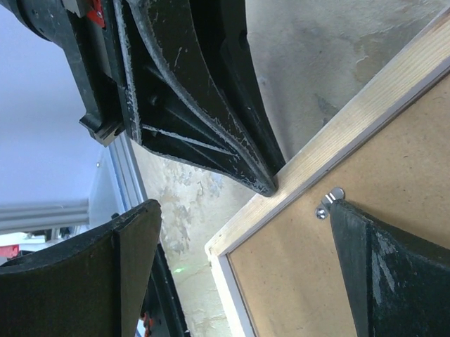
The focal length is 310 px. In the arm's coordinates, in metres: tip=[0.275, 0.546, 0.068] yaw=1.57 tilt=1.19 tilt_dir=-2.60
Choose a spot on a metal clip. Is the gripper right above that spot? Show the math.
Metal clip: pixel (337, 193)
Where the gripper would land: (301, 201)
Gap right in the image ≈ 0.025 m
Gap up in the image ≈ 0.006 m
Image right, in the arm's axes = (cos(yaw), sin(yaw)) = (cos(1.57), sin(1.57)) = (0.001, 1.000)
Image up, in the arm's axes = (-sin(yaw), cos(yaw)) = (-1.000, 0.001)
Move = gap right * image right + gap up * image up = 0.025 * (0.001, 1.000) + 0.006 * (-1.000, 0.001) = (-0.006, 0.025) m
New position = tip + move = (0.275, 0.546) + (-0.006, 0.025) = (0.269, 0.571) m
Distance to move = sqrt((-0.006)^2 + 0.025^2) = 0.026 m
Lined up (within 0.02 m)? 0.026 >= 0.02, so no
